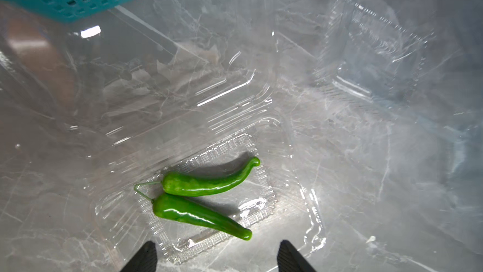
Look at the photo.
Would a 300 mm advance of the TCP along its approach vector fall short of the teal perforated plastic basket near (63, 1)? No
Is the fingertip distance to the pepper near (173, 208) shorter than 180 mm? Yes
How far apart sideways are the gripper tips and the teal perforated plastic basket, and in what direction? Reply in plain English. The off-center distance of the teal perforated plastic basket from the gripper centerline is 120 mm to the left.
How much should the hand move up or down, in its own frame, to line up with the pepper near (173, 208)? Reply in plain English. For the arm to point straight at the pepper near (173, 208), its up/down shift in the gripper's own frame is 43 mm down.
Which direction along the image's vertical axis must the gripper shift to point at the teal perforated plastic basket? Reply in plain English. In my own camera frame, to point at the teal perforated plastic basket I have to go up.
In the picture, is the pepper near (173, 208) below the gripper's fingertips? No.
